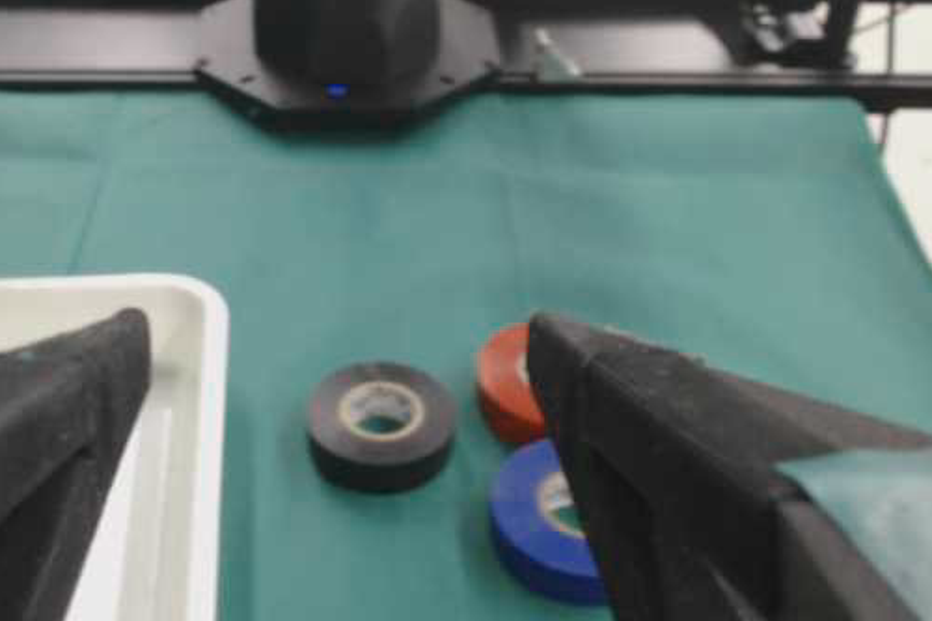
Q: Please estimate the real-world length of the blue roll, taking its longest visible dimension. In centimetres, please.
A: 6.4
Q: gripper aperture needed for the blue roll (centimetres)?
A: 3.0
